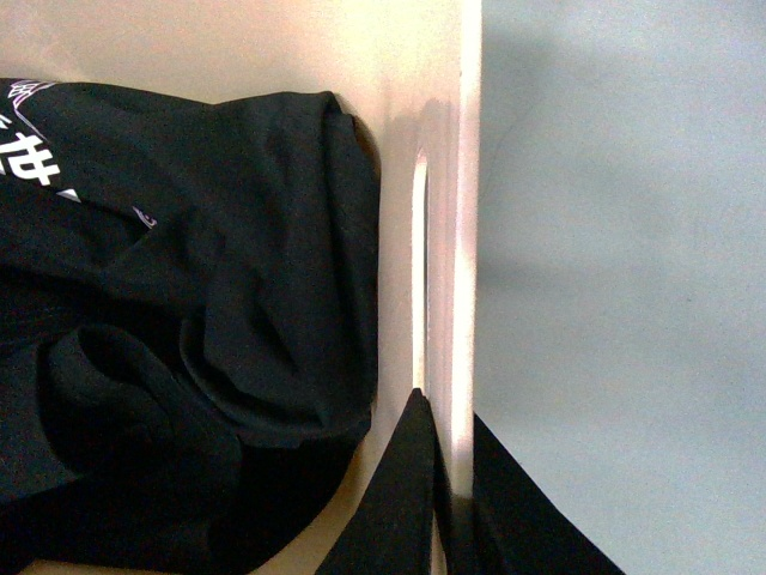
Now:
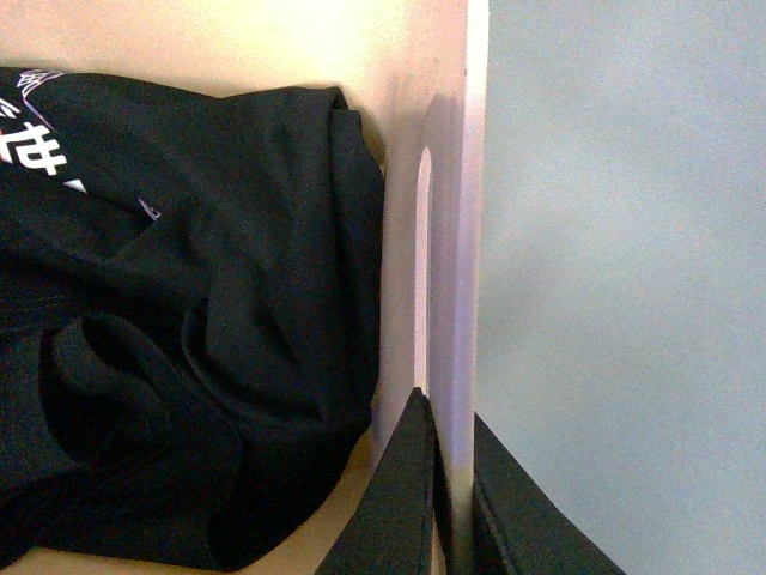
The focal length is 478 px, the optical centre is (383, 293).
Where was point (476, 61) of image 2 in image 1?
moved
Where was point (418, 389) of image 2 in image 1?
on the gripper
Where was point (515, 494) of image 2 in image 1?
on the gripper
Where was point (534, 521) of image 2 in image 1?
on the gripper
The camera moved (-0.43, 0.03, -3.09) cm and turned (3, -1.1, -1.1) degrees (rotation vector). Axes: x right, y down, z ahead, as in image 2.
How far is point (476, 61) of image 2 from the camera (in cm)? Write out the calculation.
Same point in image 1: it moved, so can't triangulate
Depth ≈ 6.7 cm
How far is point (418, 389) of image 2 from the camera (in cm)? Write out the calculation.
Same point in image 1: it moves with the camera, so can't triangulate
Depth ≈ 9.5 cm
